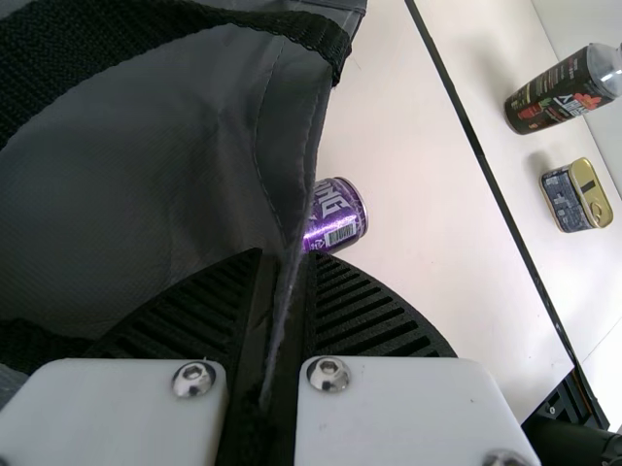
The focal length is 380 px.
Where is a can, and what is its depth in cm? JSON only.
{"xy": [579, 206], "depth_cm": 50.7}
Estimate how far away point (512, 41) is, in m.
0.59
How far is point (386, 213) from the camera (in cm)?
40.2
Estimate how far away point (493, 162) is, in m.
0.50
